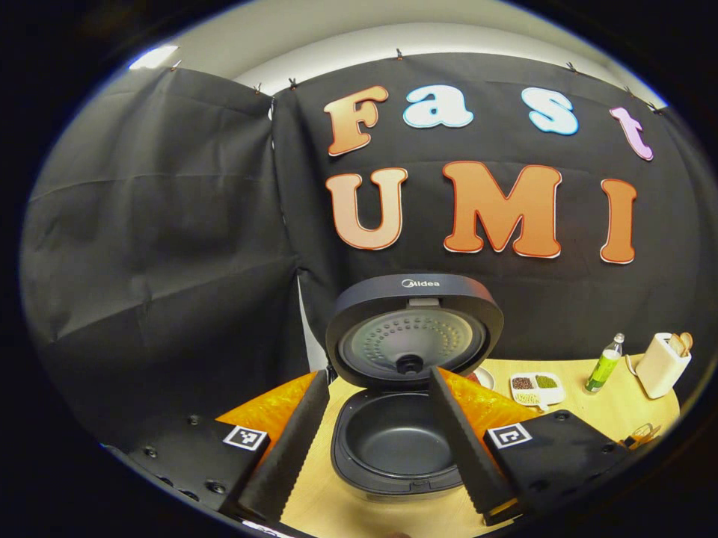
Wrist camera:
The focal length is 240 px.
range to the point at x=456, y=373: 319mm
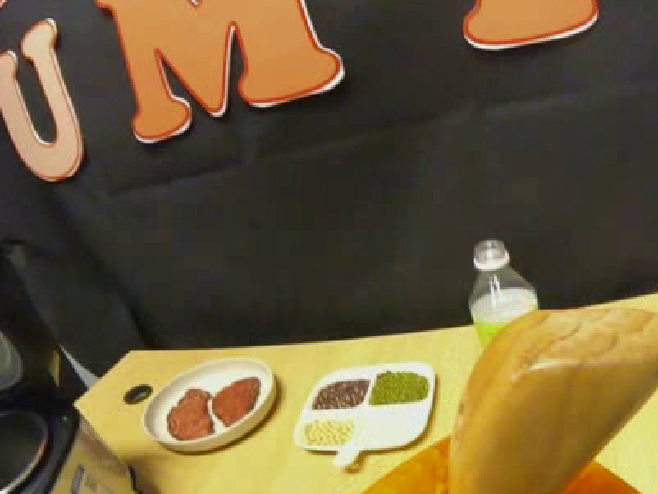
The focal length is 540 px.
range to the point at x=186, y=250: 872mm
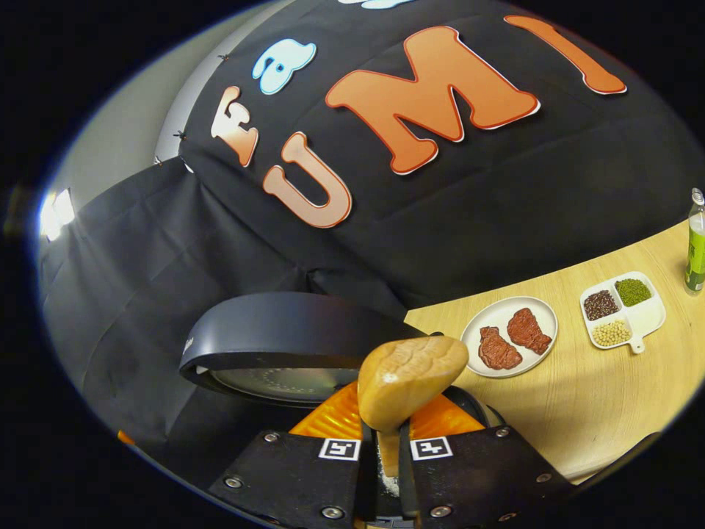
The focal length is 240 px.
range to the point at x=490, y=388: 324mm
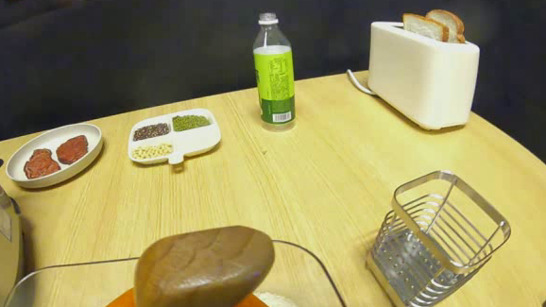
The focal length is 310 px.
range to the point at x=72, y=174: 421mm
